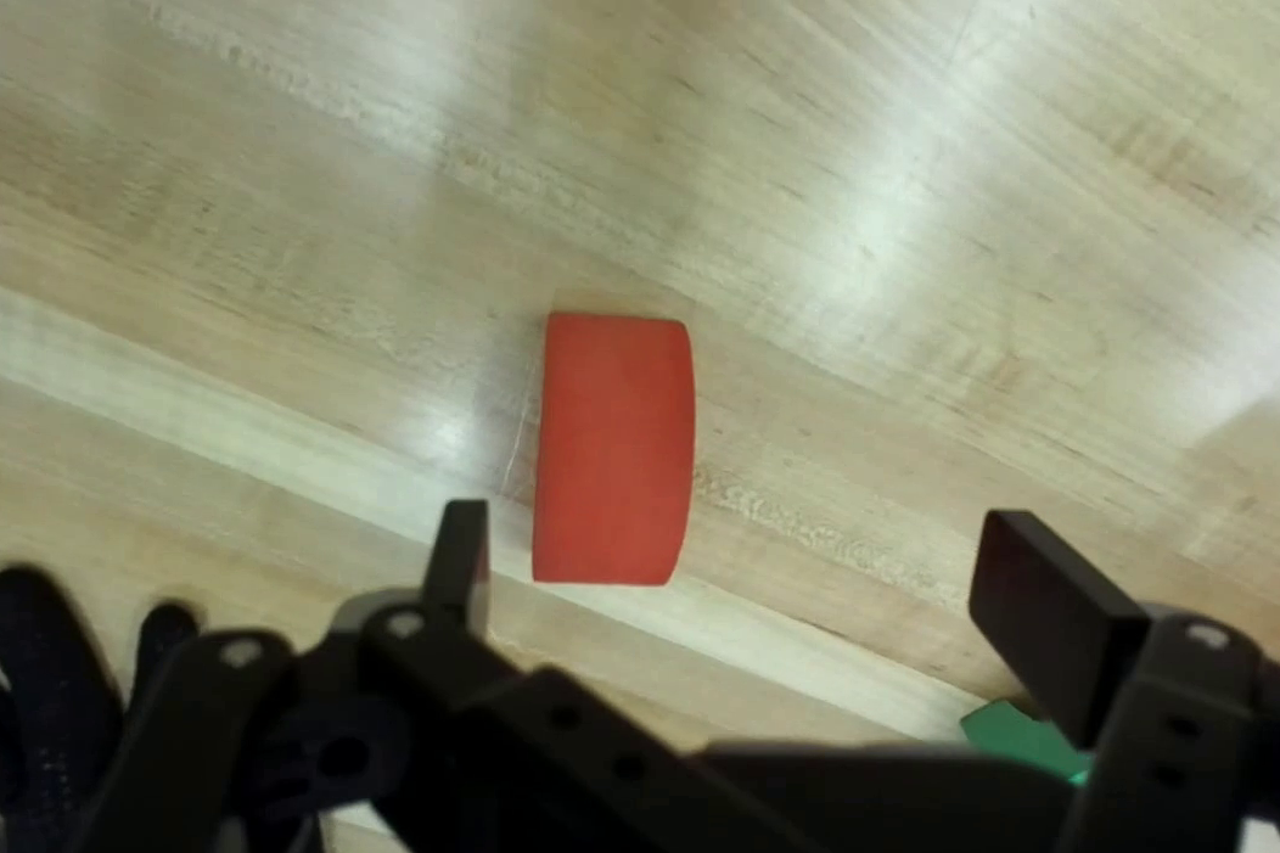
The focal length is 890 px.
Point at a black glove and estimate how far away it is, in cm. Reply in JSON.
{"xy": [28, 738], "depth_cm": 28.4}
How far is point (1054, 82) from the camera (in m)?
0.208
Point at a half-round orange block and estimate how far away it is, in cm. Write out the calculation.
Position in the image: (617, 411)
Edges: (607, 582), (625, 317)
Apparent span = √((625 - 607)² + (582 - 317)²) = 266 px
Actual span ≈ 6.7 cm
Depth = focal length · actual span / apparent span = 890 · 6.7 / 266 = 22.4 cm
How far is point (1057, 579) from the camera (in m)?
0.133
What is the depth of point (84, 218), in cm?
21.9
